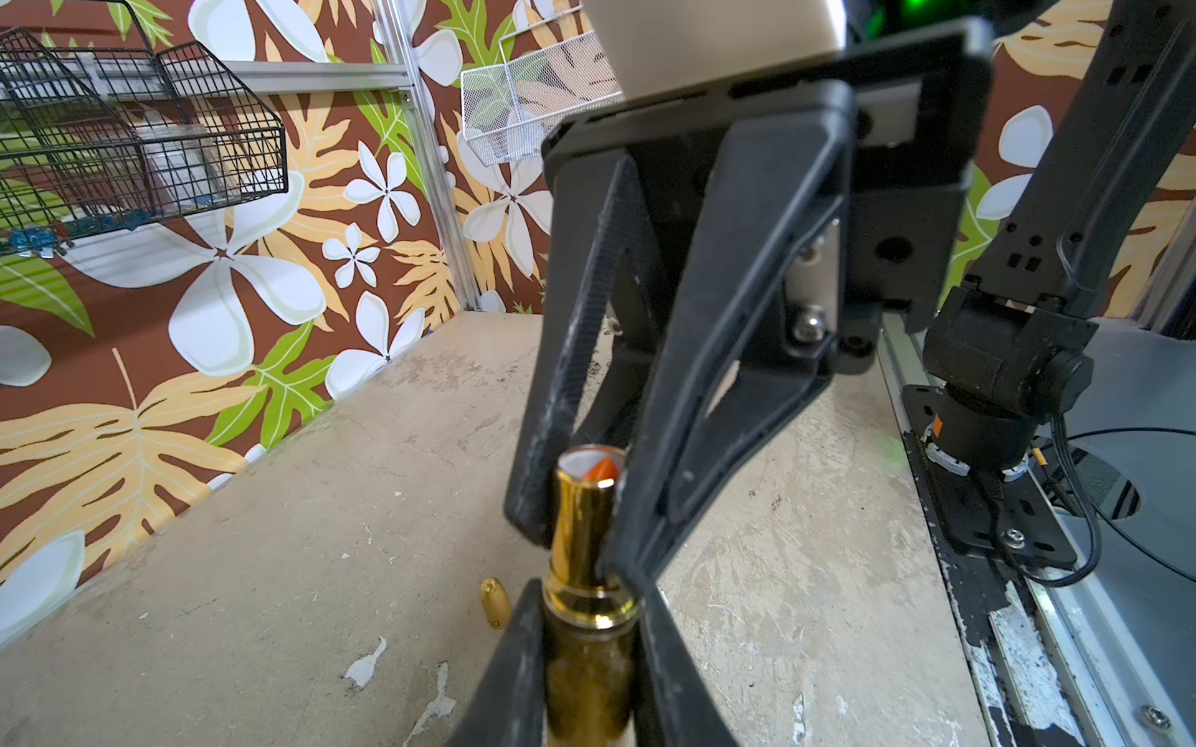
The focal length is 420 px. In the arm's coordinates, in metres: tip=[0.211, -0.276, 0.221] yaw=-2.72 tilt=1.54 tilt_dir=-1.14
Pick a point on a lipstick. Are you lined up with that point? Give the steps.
Lipstick: at (585, 517)
Where the gripper would land if lowered vertically: (594, 604)
Gap right in the image ≈ 0.004 m
Gap up in the image ≈ -0.008 m, after correcting for the viewing angle (in raw pixels, the point is above the landing spot)
Image right, in the arm's axes = (cos(yaw), sin(yaw)) = (cos(-2.72), sin(-2.72)) = (-0.912, -0.409)
Image up, in the arm's axes = (-sin(yaw), cos(yaw)) = (0.409, -0.912)
Move = gap right × image right + gap up × image up = 0.004 × (-0.912, -0.409) + (-0.008) × (0.409, -0.912) = (-0.007, 0.006) m
New position = tip + move = (0.211, -0.276) + (-0.007, 0.006) = (0.204, -0.270) m
Distance to move = √((-0.007)² + 0.006²) = 0.009 m
Lined up (within 0.02 m)? 0.009 < 0.02, so yes
